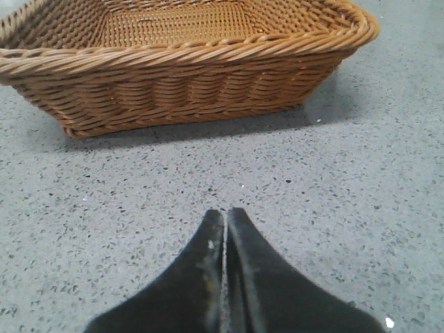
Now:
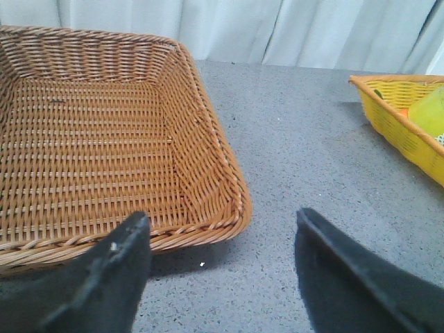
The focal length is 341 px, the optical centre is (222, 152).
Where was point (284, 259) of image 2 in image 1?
[423, 112]
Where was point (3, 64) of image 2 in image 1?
out of view
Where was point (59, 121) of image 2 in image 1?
[148, 32]
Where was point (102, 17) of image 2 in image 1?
out of view
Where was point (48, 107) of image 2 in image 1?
[138, 25]
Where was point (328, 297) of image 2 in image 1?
on the gripper
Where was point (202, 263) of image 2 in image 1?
[318, 120]
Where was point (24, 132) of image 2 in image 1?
[118, 41]
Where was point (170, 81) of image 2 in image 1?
out of view
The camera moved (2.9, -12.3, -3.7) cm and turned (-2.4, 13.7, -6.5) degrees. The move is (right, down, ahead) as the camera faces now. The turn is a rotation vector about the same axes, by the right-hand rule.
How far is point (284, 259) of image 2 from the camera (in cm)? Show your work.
Same point in image 1: (423, 112)
Lens distortion: small
Without the rotation = (423, 112) rotated by (2.4, -13.7, 6.5) degrees = (329, 119)
Parallax in y = 119 − 259 = -140 px
Pixels from centre = 119 − 152 = -33 px
Depth = (focal length × move down − pixels from centre × move ahead) / parallax = (341 × (-12.3) − (-33) × (-3.7)) / (-140) = (-4194.3 − 122.1) / (-140) = -4316.4 / (-140) = 30.8 cm
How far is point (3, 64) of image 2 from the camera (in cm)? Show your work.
Same point in image 1: out of view, so can't triangulate
Estimated depth ≈ 39.7 cm
